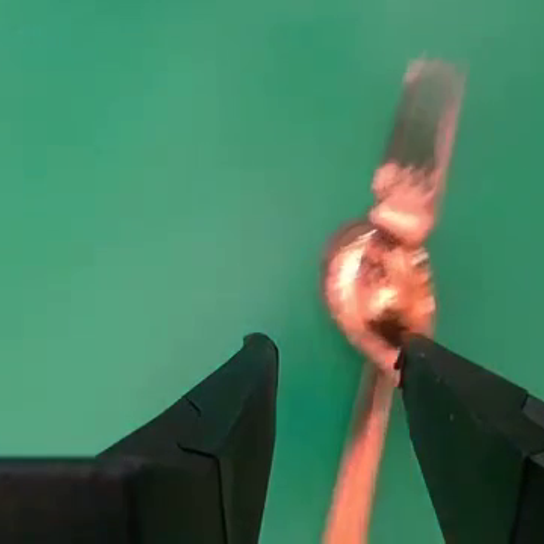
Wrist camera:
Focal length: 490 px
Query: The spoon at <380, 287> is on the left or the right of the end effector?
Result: right
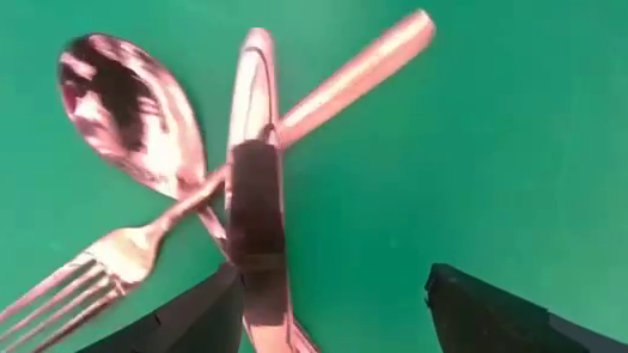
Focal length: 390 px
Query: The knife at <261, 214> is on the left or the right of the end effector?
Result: left
